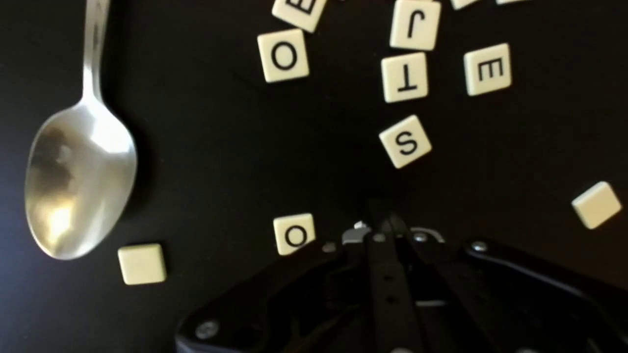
Question: How far does the camera sit from the spot at pixel (204,239)? [centimeters] Format: JSON
Answer: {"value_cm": 17.5}

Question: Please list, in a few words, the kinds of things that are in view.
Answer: A spoon, small square tiles, a dark surface and a black gripper

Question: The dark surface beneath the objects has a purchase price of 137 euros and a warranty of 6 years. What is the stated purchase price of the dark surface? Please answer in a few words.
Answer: 137 euros

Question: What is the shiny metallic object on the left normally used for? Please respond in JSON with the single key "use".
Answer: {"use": "eating, stirring or serving food"}

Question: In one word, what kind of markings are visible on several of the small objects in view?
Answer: Letters

Question: What's the distance from my viewpoint to the spot at pixel (420,117)? [centimeters] Format: JSON
Answer: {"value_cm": 16.6}

Question: How far is the spoon at (81,182) from where the picture was taken? [centimeters] Format: JSON
Answer: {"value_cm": 14.9}

